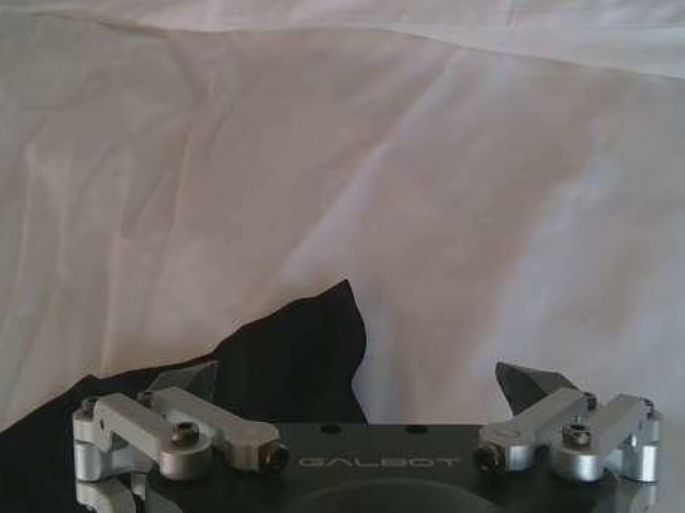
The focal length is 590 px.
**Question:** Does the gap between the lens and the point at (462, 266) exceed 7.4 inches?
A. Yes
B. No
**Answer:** A

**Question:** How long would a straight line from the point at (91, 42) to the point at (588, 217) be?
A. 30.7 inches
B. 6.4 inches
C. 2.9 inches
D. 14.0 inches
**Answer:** A

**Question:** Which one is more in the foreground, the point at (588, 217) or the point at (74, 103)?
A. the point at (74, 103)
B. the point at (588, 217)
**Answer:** B

